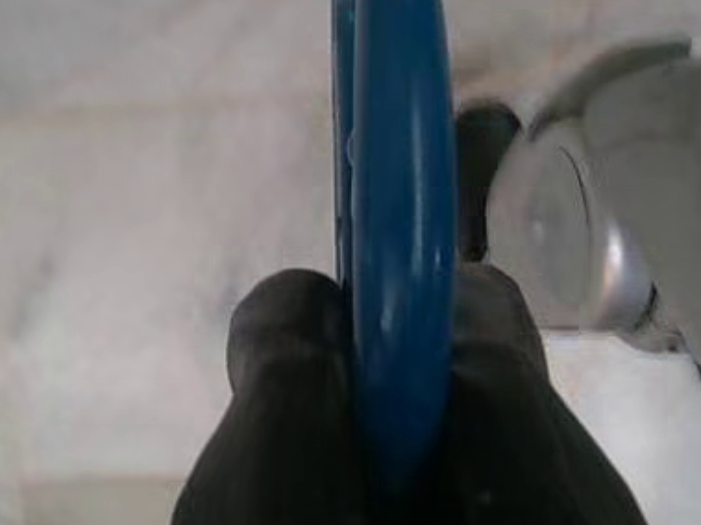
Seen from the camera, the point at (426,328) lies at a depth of 6.5 cm.
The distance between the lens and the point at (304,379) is 7.0 cm.
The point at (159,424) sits 61.7 cm from the camera.
